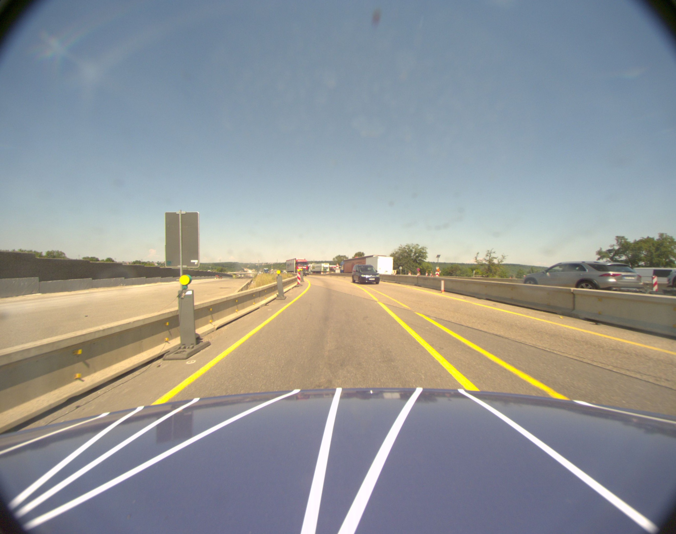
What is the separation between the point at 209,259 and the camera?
385 inches

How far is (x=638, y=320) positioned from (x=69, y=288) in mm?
53805

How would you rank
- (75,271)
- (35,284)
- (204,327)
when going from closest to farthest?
1. (204,327)
2. (35,284)
3. (75,271)

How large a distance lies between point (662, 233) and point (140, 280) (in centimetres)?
10638

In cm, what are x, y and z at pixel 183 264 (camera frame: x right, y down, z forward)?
(-560, -18, 857)

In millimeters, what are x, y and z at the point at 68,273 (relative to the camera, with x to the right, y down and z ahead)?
(-39254, 603, 34436)

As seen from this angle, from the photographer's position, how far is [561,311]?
691 cm

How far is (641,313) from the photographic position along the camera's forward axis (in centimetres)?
505

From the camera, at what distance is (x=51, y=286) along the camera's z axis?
102ft

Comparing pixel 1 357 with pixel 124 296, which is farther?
pixel 124 296

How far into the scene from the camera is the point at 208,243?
977cm

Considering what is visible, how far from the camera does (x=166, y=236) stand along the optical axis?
856 cm

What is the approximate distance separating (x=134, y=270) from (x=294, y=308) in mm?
61465

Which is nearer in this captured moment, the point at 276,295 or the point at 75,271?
the point at 276,295

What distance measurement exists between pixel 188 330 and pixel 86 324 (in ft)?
34.5

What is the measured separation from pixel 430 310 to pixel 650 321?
186 inches

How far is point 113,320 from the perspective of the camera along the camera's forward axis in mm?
11451

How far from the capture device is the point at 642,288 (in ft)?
32.3

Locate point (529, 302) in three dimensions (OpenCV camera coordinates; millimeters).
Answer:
(6430, 1093, 8042)

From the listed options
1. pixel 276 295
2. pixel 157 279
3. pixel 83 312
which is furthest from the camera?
pixel 157 279

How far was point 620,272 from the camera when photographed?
1037 cm

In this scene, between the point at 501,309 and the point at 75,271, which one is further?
the point at 75,271

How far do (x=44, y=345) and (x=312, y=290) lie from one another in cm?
1205
